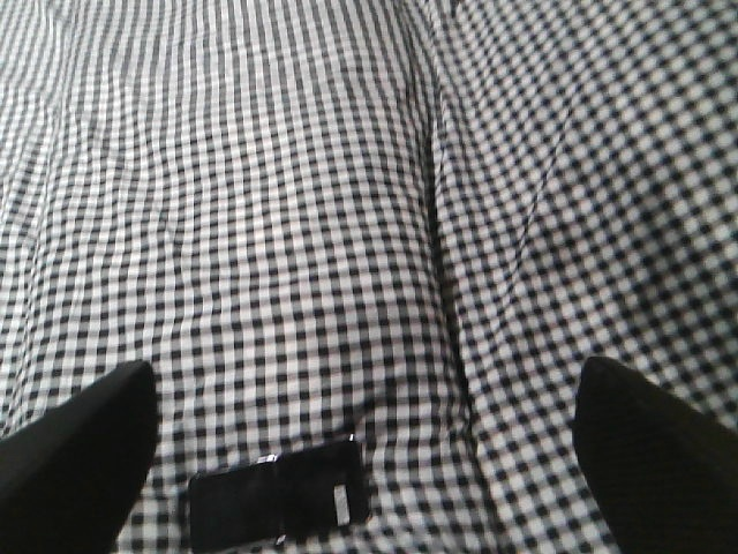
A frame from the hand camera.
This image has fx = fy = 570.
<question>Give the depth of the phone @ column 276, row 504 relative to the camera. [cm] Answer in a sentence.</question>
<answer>The z-distance from the camera to the phone @ column 276, row 504 is 49.4 cm.</answer>
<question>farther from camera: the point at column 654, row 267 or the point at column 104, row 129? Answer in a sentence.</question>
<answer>Of the point at column 654, row 267 and the point at column 104, row 129, the one sitting further away is the point at column 104, row 129.</answer>
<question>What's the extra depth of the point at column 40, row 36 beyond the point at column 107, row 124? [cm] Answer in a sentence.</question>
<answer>Taking the point at column 107, row 124 as the reference, the point at column 40, row 36 is farther away by 23.5 cm.</answer>
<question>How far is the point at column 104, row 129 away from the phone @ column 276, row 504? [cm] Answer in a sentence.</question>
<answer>The 3D distance between the point at column 104, row 129 and the phone @ column 276, row 504 comes to 56.7 cm.</answer>
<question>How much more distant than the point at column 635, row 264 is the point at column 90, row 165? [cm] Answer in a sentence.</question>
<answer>Behind the point at column 635, row 264, at a greater camera distance, sits the point at column 90, row 165, by 9.8 cm.</answer>
